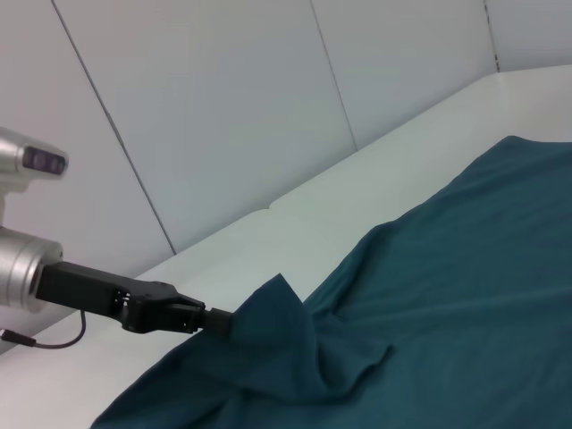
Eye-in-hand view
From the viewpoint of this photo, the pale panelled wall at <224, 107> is 0.83 m away.
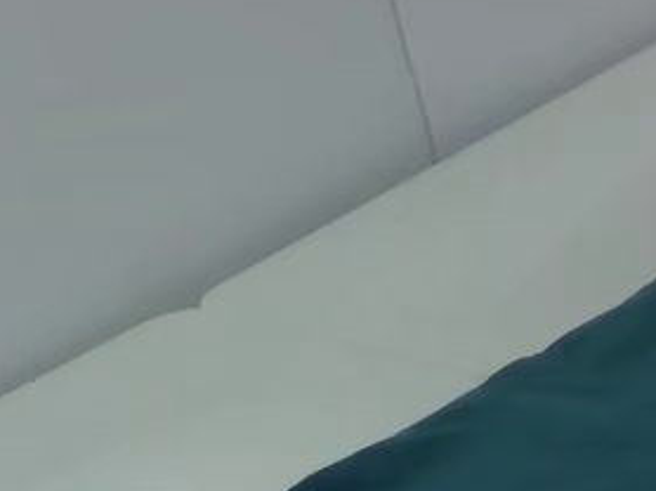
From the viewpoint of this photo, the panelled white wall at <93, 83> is 0.84 m away.
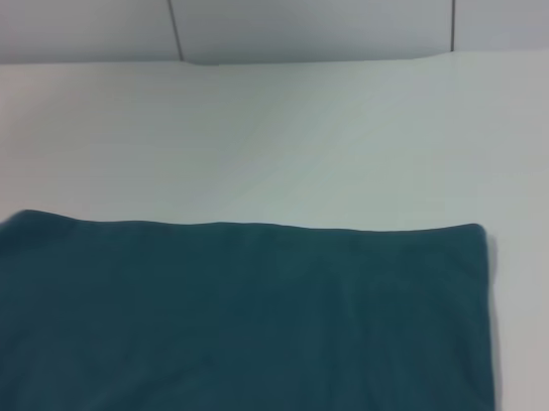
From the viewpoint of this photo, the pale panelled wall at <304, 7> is 0.80 m away.
